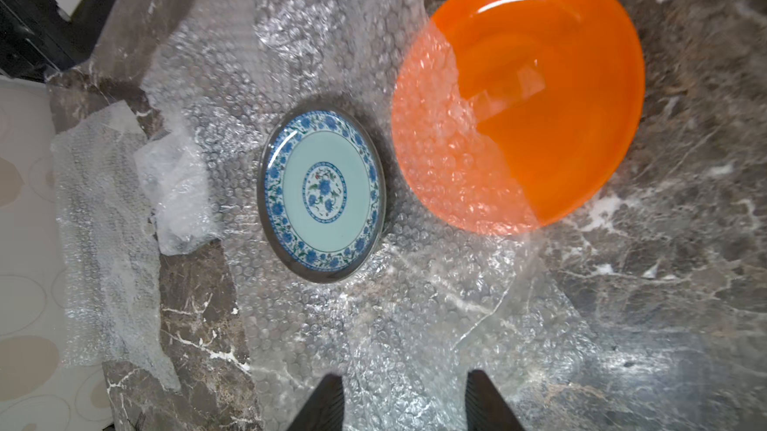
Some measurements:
What's the lateral misalignment of the orange plate at (552, 88) relative to the jaws? (Unit: millimeters) A rough figure will do.
Answer:
90 right
What is the up/down distance the TCP must travel in the tool frame to align with the orange plate at (552, 88)? (Unit: millimeters) A rough figure will do.
Answer:
75 up
how far ahead of the gripper tips is the orange plate at (552, 88) along its axis
(Unit: millimeters) A rough figure will do. Just the number.
Answer:
133
